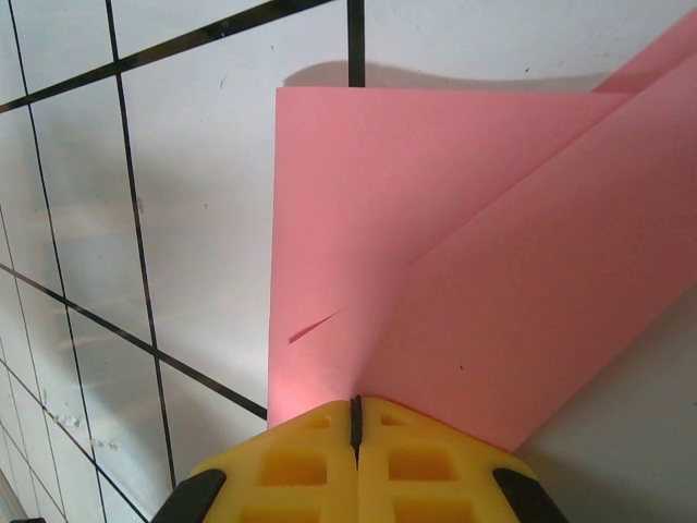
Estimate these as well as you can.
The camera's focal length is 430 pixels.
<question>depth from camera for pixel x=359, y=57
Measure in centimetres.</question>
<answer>Its depth is about 7.8 centimetres.</answer>
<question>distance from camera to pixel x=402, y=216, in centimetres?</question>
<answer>I'd estimate 7.6 centimetres.</answer>
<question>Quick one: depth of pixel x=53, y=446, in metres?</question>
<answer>0.312 metres.</answer>
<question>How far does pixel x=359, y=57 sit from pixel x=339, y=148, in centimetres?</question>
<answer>Somewhere around 1.7 centimetres.</answer>
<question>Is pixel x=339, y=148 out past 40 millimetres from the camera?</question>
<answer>Yep</answer>
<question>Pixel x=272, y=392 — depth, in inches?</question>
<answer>4.4 inches.</answer>
